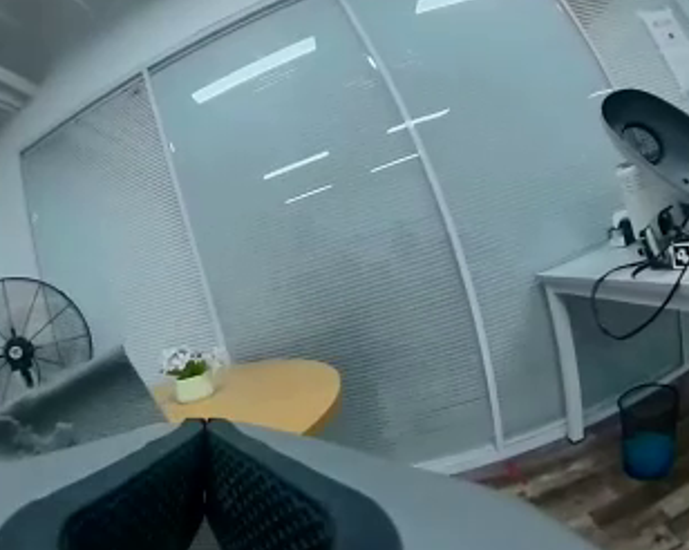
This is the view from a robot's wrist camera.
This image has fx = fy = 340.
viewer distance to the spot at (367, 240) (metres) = 1.5
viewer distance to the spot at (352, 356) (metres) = 1.5
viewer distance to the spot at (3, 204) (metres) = 1.4
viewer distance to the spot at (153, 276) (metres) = 1.5
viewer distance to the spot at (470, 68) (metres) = 1.5
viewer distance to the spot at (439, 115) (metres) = 1.5
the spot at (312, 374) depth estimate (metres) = 1.1
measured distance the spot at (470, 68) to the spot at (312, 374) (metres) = 1.5
